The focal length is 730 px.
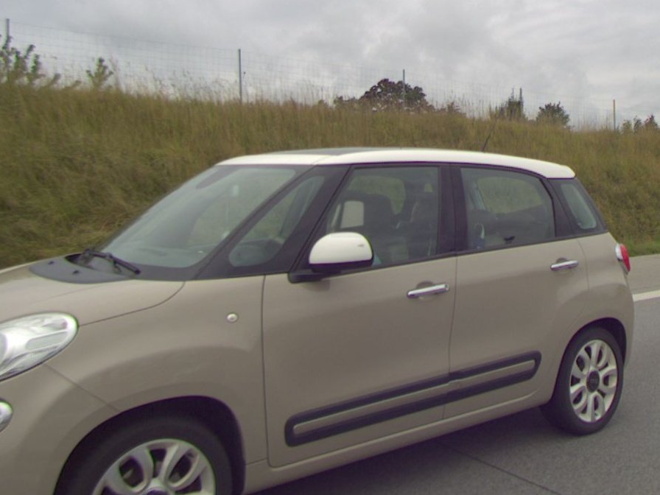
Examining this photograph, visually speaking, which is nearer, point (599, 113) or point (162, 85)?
point (162, 85)

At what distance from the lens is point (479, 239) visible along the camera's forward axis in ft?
13.3

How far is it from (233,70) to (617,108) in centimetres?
1564

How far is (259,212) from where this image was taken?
179 inches

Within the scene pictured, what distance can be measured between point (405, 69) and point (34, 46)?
1115 cm

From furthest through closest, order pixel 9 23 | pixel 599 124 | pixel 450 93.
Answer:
pixel 599 124
pixel 450 93
pixel 9 23

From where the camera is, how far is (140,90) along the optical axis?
16.3m

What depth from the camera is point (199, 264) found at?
3704mm

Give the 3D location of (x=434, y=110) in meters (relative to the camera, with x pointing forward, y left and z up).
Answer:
(21.03, -3.08, 3.86)

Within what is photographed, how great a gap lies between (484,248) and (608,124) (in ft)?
79.1

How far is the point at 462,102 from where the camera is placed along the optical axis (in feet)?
71.4

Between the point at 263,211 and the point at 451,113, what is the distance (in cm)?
1703

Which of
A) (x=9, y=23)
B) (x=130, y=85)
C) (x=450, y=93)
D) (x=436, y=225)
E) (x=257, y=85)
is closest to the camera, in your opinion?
(x=436, y=225)

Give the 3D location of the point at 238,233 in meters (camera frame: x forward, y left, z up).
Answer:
(4.56, 0.54, 0.09)

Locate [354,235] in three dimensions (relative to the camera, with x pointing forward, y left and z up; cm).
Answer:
(407, -15, 7)

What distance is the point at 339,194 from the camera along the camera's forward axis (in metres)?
4.20

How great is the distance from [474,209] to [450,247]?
0.29 meters

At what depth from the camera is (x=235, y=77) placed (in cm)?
1758

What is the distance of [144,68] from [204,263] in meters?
13.7

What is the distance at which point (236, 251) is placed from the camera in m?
3.87

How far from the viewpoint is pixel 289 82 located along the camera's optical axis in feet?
61.1

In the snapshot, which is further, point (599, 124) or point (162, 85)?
point (599, 124)

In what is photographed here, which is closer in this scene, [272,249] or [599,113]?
[272,249]
